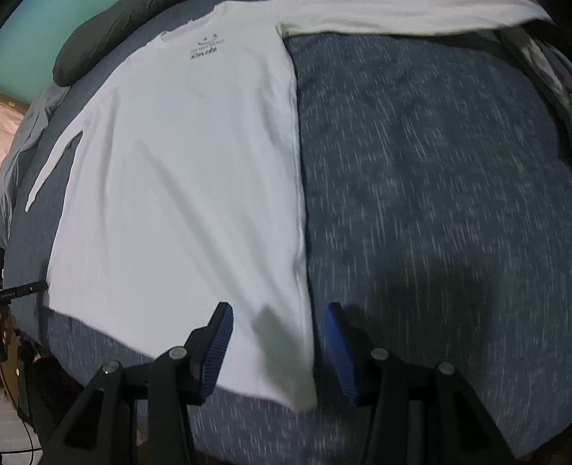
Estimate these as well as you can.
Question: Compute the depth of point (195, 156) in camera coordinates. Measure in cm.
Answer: About 21.5 cm from the camera.

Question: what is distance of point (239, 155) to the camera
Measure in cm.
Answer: It's about 19.9 cm away.

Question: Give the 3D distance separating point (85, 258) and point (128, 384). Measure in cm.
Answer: Somewhere around 28.0 cm.

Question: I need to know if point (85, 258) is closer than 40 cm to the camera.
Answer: yes

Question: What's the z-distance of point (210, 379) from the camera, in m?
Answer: Depth: 0.073 m.

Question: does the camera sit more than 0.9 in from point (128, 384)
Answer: yes

